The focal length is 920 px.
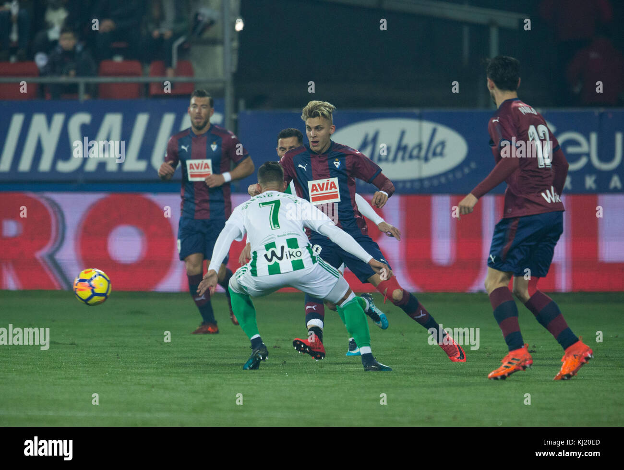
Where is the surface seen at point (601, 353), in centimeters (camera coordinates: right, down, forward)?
(229, 94, 731)

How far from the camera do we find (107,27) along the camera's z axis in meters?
14.6

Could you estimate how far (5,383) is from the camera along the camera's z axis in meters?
5.84

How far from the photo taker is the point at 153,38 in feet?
48.6

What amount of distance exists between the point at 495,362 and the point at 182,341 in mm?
2807

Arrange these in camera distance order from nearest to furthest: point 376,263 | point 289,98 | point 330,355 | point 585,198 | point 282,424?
point 282,424 < point 376,263 < point 330,355 < point 585,198 < point 289,98

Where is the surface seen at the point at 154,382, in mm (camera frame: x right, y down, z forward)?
(-1001, 938, 5859)

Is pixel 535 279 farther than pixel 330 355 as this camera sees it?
No

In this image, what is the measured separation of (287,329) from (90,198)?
4357 millimetres

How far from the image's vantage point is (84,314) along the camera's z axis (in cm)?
1028

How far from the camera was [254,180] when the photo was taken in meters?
12.9

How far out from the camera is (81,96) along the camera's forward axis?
13477 millimetres

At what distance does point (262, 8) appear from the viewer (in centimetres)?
1909

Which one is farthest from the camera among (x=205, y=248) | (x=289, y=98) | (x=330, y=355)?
(x=289, y=98)

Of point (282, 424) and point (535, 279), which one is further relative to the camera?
point (535, 279)

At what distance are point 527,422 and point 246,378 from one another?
2.08 metres

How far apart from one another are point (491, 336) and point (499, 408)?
3574 millimetres

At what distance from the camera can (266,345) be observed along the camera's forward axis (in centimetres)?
796

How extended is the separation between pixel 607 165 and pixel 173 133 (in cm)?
616

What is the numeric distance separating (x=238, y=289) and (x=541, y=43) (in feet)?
45.6

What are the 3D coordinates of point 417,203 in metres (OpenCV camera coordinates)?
(1.37, -0.41, 12.01)

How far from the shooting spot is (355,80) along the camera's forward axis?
18359mm

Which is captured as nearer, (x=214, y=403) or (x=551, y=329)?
(x=214, y=403)
